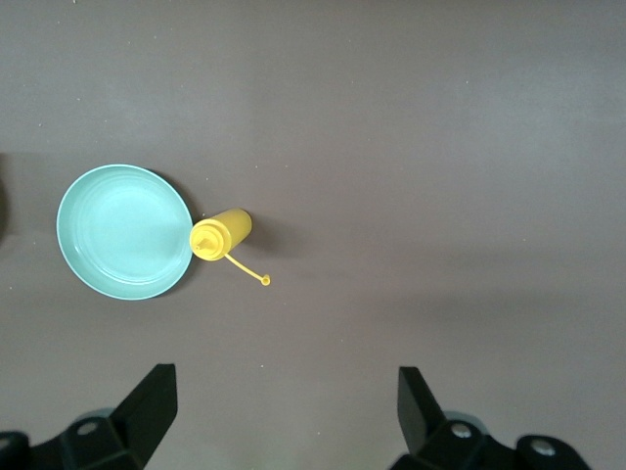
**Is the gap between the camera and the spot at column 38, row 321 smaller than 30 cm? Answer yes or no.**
No

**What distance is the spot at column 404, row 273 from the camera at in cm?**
57 cm

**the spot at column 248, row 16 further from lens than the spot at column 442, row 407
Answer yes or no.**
No

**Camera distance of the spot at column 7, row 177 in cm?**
55 cm

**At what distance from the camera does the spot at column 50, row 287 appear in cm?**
58 cm

